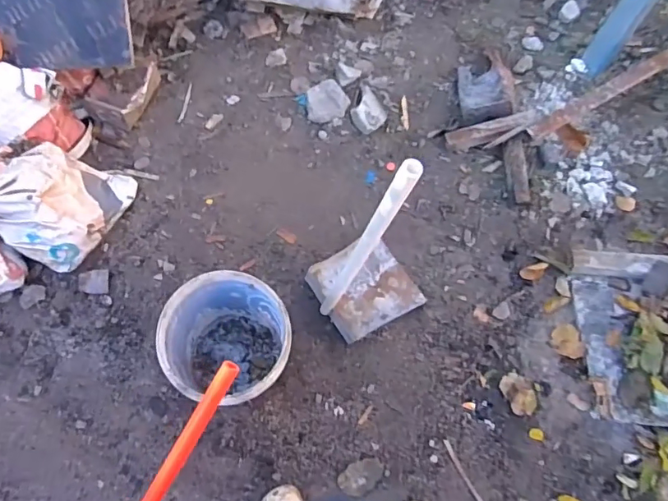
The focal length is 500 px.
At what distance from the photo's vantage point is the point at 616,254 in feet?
5.388

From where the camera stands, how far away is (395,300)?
1517 mm

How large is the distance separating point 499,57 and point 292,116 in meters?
0.818

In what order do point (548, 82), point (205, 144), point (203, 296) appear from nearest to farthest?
point (203, 296) < point (205, 144) < point (548, 82)

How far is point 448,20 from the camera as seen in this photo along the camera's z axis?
1.972m

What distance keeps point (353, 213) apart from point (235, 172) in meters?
0.410

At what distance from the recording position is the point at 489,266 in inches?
64.04

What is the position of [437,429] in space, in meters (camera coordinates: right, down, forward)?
(0.280, 0.490, 1.406)

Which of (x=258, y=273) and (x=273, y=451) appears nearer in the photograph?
(x=273, y=451)

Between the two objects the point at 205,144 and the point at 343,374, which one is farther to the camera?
the point at 205,144

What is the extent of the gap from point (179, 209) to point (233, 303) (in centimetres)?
38.6

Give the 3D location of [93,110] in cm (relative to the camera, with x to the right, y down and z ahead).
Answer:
(-81.1, -47.2, 162.6)

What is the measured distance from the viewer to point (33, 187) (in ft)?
4.399

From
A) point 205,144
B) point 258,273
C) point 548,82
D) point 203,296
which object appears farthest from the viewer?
point 548,82

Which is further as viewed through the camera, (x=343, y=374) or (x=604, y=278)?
(x=604, y=278)

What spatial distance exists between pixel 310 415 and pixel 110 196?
896 mm

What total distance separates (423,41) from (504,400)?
129.2cm

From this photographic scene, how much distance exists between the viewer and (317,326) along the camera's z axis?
1448 mm

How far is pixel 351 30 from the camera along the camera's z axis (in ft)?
6.175

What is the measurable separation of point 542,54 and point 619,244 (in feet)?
2.503

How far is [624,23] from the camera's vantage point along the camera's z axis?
6.129ft

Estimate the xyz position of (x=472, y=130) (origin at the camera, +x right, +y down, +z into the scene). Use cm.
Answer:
(45.8, -40.4, 173.1)

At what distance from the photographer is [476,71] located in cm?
185.9
